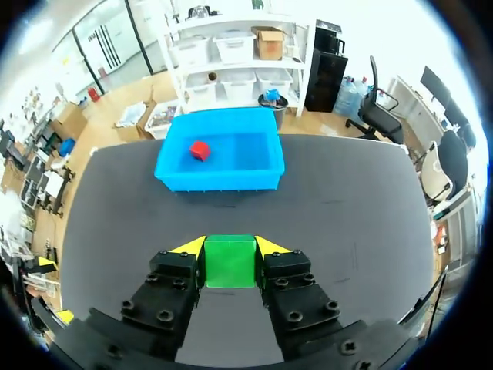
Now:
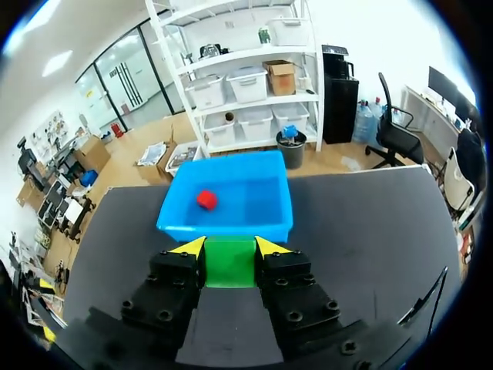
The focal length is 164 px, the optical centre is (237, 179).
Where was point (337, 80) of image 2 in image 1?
[326, 54]
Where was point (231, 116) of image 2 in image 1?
[214, 76]
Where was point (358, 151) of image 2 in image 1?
[338, 122]
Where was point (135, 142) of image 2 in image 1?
[112, 105]
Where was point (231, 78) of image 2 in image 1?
[218, 39]
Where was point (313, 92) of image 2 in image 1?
[300, 61]
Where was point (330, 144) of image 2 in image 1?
[310, 111]
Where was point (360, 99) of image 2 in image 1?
[346, 75]
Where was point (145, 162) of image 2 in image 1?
[124, 123]
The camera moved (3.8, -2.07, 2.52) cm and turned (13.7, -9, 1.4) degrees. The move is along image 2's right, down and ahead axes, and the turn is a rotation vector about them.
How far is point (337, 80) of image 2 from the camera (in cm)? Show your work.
In image 1: (326, 54)
Lens distortion: too large to triangulate
Depth ≈ 98.5 cm
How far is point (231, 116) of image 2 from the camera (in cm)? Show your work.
In image 1: (214, 76)
Lens distortion: too large to triangulate
Depth ≈ 127.2 cm
